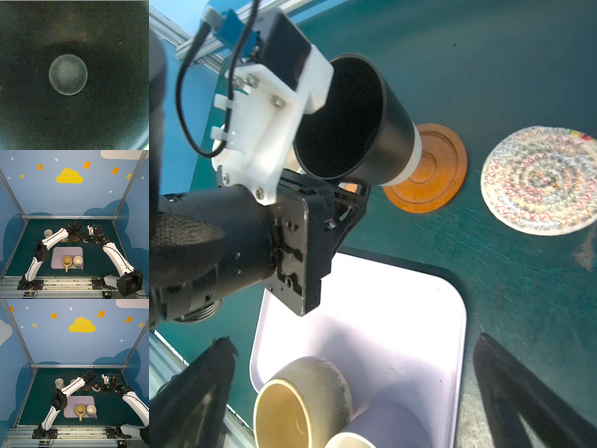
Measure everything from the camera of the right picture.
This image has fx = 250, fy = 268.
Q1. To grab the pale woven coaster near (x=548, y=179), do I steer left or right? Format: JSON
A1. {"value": "right"}

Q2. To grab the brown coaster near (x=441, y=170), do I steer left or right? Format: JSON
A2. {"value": "right"}

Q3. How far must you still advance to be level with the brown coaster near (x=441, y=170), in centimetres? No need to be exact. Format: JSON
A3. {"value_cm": 23}

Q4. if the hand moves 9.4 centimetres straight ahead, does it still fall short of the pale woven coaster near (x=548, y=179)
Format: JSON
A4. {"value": true}

